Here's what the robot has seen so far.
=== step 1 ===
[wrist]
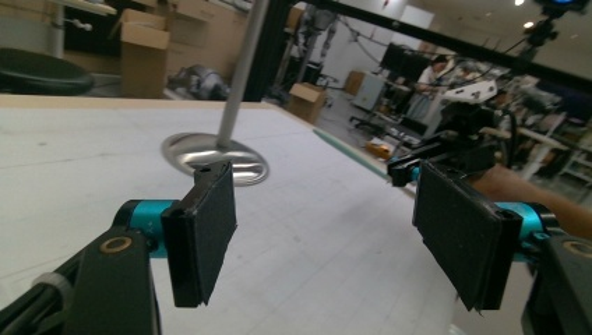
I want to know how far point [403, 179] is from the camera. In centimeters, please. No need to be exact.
33 cm or so.
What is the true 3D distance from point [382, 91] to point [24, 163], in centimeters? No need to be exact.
Around 385 cm, point to point.
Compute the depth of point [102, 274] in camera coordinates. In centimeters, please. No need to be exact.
6 cm or so.
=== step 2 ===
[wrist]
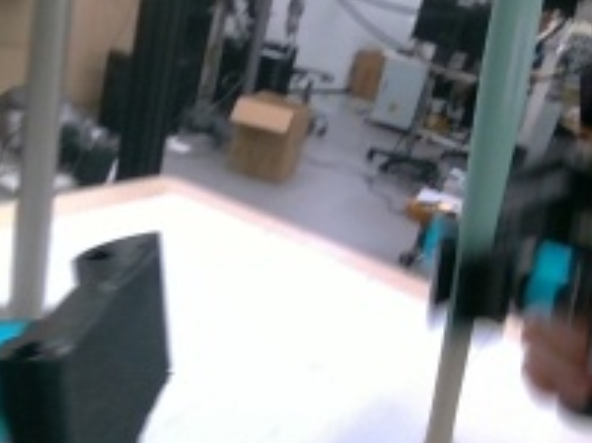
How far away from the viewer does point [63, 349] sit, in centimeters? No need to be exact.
The depth is 7 cm.
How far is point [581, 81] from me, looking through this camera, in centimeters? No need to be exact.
It's about 23 cm away.
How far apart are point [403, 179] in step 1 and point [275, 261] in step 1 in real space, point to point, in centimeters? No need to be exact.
17 cm
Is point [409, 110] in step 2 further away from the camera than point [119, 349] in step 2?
Yes
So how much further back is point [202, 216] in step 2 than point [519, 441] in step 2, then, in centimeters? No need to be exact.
That's about 27 cm.
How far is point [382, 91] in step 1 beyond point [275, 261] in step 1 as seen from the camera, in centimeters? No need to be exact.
Point [382, 91] in step 1 sits 349 cm further back.
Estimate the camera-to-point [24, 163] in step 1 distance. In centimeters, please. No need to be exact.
That's 28 cm.
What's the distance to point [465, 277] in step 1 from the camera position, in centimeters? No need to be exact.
Maybe 8 cm.
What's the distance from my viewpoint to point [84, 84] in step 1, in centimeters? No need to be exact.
It's 103 cm away.
